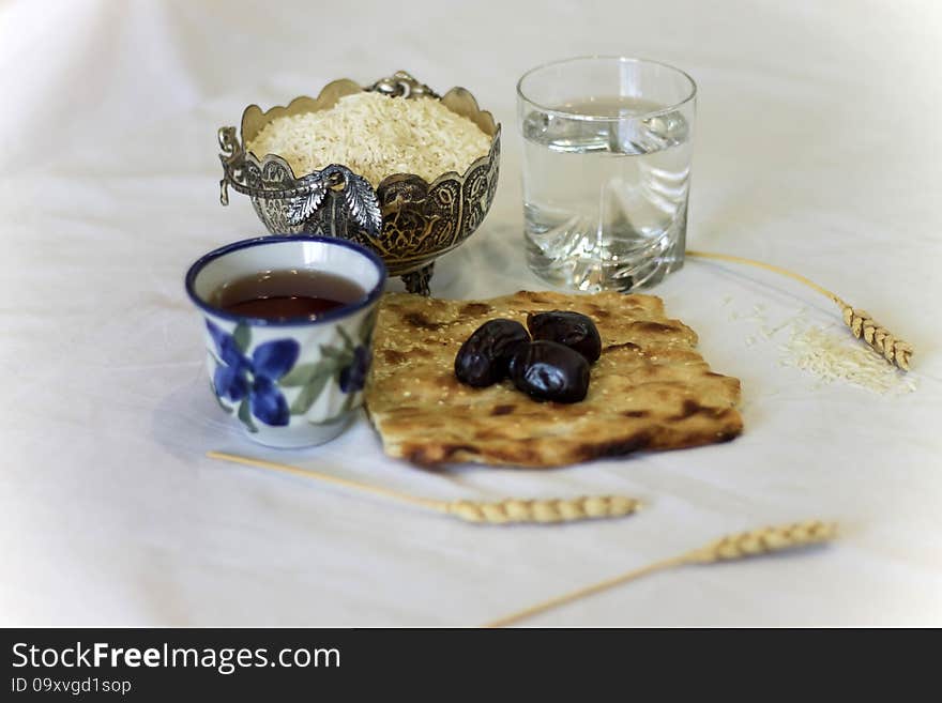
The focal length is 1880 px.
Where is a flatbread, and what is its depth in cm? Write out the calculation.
Position in the image: (530, 429)
Edges: (369, 381), (739, 391)
Span in pixels = sqrt((739 - 369)^2 + (391 - 381)^2) = 370 px
True span ≈ 15.2 cm
Depth = focal length * true span / span in pixels = 1880 * 15.2 / 370 = 77.2 cm
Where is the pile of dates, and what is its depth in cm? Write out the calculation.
Position in the image: (533, 355)
Edges: (455, 357), (601, 352)
Span in pixels = sqrt((601 - 455)^2 + (357 - 352)^2) = 146 px
True span ≈ 6.0 cm
Depth = focal length * true span / span in pixels = 1880 * 6.0 / 146 = 77.3 cm
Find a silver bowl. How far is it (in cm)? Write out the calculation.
Position in the image: (351, 197)
Edges: (223, 165), (488, 203)
Span in pixels = sqrt((488 - 223)^2 + (203 - 165)^2) = 268 px
True span ≈ 11.7 cm
Depth = focal length * true span / span in pixels = 1880 * 11.7 / 268 = 82.1 cm
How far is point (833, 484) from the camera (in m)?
0.736
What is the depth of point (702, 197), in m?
0.988
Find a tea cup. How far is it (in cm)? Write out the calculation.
Position in the image: (288, 350)
Edges: (284, 237), (294, 446)
Span in pixels = sqrt((294 - 284)^2 + (446 - 237)^2) = 209 px
True span ≈ 8.2 cm
Depth = focal length * true span / span in pixels = 1880 * 8.2 / 209 = 73.8 cm
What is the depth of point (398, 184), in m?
0.804
